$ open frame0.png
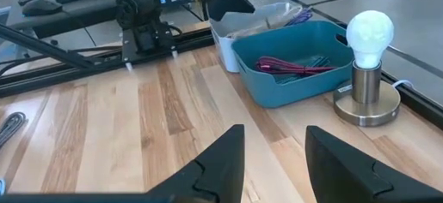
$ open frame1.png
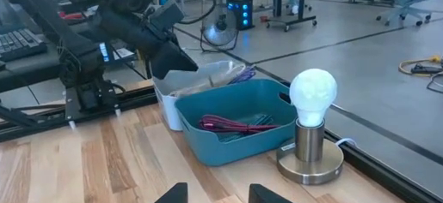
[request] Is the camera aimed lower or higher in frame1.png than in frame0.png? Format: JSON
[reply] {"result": "higher"}
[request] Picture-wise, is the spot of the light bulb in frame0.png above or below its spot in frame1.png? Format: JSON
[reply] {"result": "above"}
